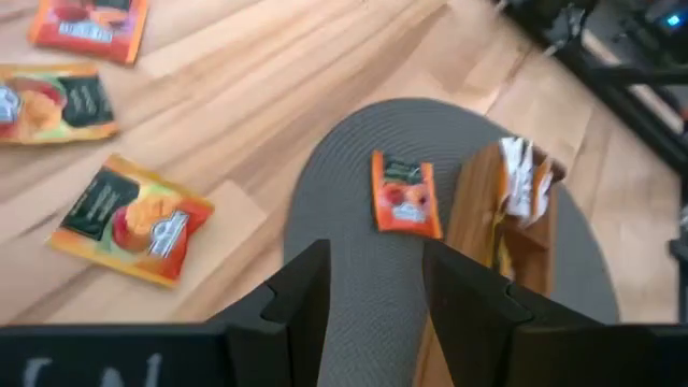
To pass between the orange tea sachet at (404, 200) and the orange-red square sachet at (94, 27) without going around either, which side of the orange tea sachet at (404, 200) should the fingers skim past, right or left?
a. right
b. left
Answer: b
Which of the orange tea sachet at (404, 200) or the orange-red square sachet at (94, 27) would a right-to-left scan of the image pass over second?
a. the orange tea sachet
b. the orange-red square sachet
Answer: b
